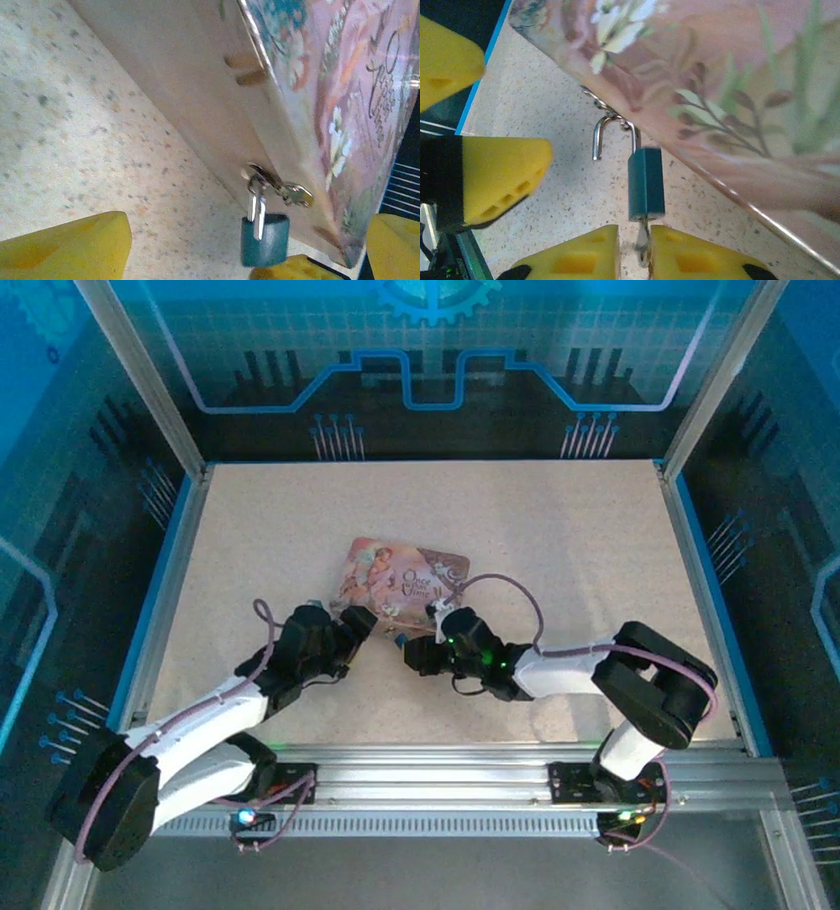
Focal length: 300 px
To reach the hasp at (286, 192), the hand has to go right.
Only counting the approach direction, the hasp at (286, 192) is forward of the fingertip plane by 0.035 m.
